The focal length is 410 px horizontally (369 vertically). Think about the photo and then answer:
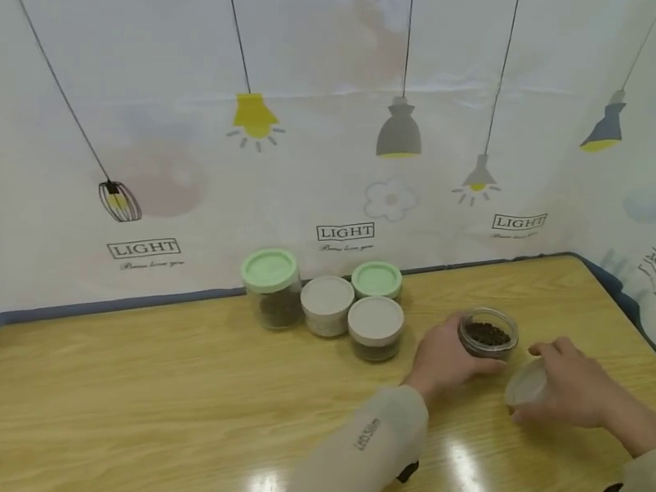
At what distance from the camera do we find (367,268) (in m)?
0.644

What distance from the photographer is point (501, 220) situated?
2.121ft

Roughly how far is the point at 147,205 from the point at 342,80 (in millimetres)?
320

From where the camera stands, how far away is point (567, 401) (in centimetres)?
39.6

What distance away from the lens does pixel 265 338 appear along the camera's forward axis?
0.646 metres

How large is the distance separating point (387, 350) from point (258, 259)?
0.235 m

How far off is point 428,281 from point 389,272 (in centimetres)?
11.5

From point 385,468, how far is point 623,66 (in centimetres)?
57.5

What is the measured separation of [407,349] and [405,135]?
341mm

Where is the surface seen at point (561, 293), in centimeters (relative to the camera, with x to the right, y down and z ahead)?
(39.2, 9.0, 64.6)

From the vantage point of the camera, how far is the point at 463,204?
0.629m

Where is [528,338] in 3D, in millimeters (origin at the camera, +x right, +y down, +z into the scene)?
(304, 158, 594)

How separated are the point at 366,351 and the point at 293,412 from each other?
5.14 inches

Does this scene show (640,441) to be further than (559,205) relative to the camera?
No

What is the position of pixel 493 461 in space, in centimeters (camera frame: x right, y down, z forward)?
(20.2, 29.2, 48.7)

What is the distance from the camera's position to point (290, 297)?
626 mm

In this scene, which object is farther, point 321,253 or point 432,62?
point 321,253

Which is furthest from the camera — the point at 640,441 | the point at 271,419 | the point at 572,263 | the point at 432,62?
the point at 572,263

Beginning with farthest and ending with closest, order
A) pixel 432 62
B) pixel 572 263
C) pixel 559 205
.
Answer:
pixel 572 263
pixel 559 205
pixel 432 62

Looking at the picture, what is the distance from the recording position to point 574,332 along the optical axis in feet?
1.938

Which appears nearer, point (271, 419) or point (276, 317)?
point (271, 419)

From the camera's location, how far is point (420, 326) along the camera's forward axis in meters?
0.625

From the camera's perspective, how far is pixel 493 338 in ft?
1.841
